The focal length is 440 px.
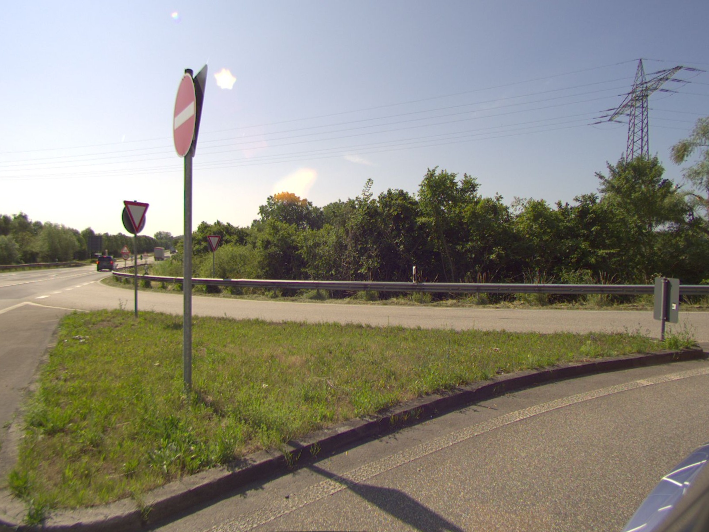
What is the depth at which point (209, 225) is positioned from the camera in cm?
5520

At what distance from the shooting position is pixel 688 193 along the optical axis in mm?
31443

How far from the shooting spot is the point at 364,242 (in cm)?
2531

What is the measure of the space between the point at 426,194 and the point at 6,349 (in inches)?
713

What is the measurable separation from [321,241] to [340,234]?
80.4 inches

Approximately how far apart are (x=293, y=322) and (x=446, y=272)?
17.3 m

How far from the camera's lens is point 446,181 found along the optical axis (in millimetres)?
21509

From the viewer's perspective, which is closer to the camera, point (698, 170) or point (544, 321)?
point (544, 321)

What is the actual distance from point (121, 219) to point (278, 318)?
177 inches

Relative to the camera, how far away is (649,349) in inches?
282

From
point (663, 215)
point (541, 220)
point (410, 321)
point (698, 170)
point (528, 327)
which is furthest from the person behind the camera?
point (698, 170)

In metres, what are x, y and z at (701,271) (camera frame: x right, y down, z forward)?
(21.34, 0.36, 28.77)

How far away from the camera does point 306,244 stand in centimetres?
2434

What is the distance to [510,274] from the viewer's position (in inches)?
1023

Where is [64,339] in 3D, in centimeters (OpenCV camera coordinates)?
(-484, 119, 703)

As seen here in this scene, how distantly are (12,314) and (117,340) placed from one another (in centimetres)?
677

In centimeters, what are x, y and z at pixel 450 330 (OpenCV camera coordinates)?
(189, 122, 890)

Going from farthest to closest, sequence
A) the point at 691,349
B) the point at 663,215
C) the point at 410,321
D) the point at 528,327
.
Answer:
the point at 663,215, the point at 410,321, the point at 528,327, the point at 691,349

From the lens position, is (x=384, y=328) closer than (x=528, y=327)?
Yes

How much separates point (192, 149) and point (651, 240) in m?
29.8

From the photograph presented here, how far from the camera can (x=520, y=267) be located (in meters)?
25.7

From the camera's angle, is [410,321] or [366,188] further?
[366,188]

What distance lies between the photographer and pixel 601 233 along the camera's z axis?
2462cm
